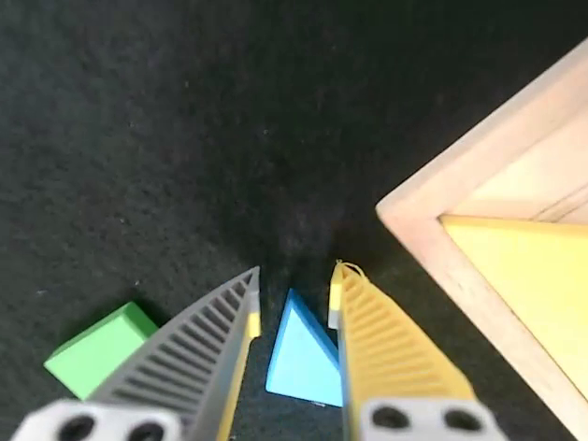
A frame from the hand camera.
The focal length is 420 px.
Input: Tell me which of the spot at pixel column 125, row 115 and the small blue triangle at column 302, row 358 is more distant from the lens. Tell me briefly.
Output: Probably the small blue triangle at column 302, row 358.
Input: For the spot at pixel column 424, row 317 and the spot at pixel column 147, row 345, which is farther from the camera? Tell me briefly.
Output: The spot at pixel column 424, row 317 lies farther out.
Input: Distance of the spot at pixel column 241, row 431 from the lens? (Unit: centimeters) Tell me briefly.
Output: That's 14.6 cm.
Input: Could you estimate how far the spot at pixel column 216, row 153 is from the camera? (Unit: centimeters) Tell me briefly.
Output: That's 10.9 cm.
